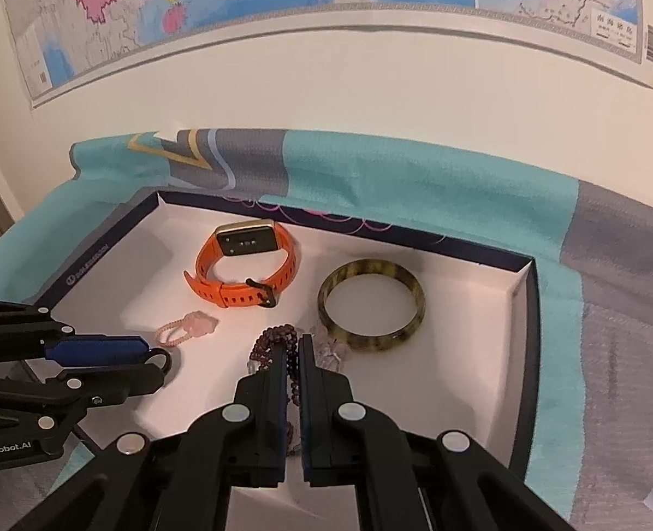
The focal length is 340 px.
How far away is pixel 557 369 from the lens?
0.486 feet

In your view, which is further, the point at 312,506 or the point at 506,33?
the point at 506,33

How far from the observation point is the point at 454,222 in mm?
258

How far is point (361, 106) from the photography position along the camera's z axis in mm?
256

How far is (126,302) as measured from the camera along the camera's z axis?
20.9cm

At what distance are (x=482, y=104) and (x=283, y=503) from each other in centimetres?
27.9

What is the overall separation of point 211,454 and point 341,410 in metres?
0.034

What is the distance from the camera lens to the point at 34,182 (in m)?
0.678

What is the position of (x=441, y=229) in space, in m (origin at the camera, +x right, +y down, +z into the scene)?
(0.093, -0.028, 0.257)

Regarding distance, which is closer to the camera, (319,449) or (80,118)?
(319,449)

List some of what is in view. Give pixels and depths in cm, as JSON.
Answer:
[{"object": "plain cream wall", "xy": [342, 78], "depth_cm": 24.5}]

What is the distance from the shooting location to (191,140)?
32.7 cm

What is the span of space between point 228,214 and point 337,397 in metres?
0.195

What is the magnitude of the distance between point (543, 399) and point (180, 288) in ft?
0.773

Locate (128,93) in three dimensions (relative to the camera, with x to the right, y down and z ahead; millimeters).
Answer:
(-250, -227, 336)

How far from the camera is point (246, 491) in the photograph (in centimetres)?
12.2

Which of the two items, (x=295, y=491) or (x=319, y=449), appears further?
(x=295, y=491)

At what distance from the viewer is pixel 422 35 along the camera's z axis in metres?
0.195
